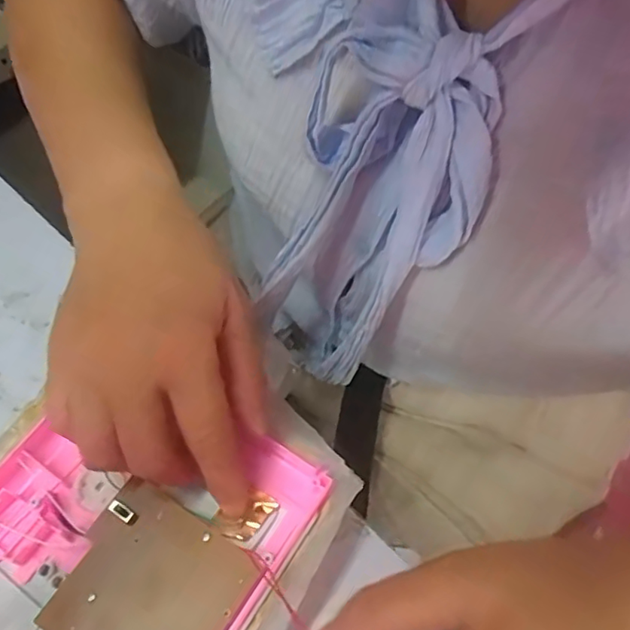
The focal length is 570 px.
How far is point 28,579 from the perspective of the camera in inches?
9.32

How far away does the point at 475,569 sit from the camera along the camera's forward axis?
17.4 centimetres

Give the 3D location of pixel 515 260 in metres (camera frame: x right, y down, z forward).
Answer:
(0.074, -0.020, 0.221)

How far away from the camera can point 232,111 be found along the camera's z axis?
0.924 ft

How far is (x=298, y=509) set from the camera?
0.857 feet

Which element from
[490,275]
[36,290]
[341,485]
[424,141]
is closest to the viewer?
[424,141]

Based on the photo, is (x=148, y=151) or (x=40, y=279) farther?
(x=40, y=279)

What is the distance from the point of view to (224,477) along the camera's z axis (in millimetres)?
238

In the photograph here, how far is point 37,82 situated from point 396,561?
0.309 m

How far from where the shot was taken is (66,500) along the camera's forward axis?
25.5cm

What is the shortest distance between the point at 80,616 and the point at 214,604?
5.6 cm

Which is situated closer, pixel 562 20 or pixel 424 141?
pixel 562 20

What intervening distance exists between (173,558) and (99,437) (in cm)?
6.3

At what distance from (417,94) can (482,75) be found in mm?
21

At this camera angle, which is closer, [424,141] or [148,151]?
[424,141]

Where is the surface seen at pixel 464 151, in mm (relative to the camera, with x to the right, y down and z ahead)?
(52, -57, 210)

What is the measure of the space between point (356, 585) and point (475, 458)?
0.415 ft

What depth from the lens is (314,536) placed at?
24.7 centimetres

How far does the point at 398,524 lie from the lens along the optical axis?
1.148 ft

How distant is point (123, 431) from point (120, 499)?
45 mm

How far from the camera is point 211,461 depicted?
23.1 cm

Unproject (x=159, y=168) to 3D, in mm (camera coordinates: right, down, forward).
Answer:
(-74, -68, 263)

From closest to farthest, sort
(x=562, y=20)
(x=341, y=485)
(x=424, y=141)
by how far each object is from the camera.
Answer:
1. (x=562, y=20)
2. (x=424, y=141)
3. (x=341, y=485)
